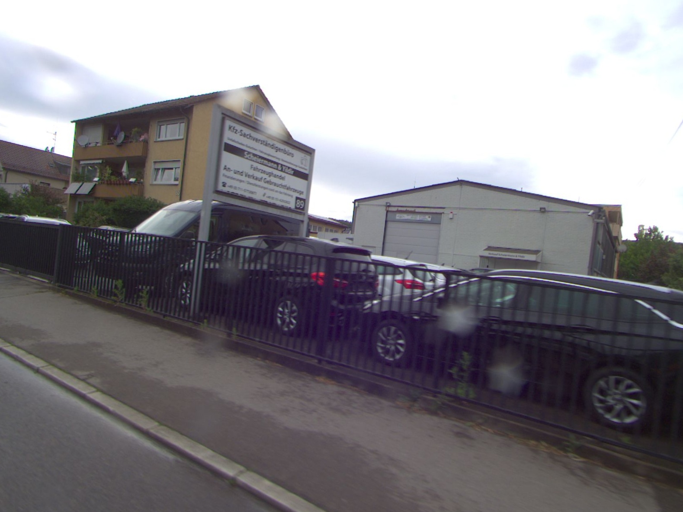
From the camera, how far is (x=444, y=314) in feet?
14.5

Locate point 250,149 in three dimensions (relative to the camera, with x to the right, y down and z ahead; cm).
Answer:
(-170, -193, 820)

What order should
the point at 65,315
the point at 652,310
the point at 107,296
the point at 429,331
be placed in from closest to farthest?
the point at 652,310, the point at 429,331, the point at 65,315, the point at 107,296

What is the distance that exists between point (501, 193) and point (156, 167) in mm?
22125

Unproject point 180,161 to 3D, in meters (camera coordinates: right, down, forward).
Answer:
(-10.11, -5.74, 27.59)

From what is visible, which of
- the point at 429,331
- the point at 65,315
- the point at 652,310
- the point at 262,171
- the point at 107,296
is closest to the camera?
the point at 652,310

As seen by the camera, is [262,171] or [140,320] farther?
[262,171]

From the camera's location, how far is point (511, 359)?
4.63 m

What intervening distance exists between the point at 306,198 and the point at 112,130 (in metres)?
30.4

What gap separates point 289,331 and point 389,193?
22.5 meters

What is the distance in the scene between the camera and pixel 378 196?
29145 mm

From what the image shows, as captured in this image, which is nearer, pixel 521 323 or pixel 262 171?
pixel 521 323

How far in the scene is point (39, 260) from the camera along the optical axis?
412 inches

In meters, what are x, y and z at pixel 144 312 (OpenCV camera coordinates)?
(-3.27, 0.91, 7.24)

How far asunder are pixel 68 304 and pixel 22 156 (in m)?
60.1

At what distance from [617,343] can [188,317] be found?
6.44 metres

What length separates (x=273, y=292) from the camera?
5.72 m

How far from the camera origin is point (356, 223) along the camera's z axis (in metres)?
30.0

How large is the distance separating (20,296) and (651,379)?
33.1 ft

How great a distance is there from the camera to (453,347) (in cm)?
432

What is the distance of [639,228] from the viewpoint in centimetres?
6684

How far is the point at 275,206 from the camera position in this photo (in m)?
8.93

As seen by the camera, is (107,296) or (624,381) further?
(107,296)
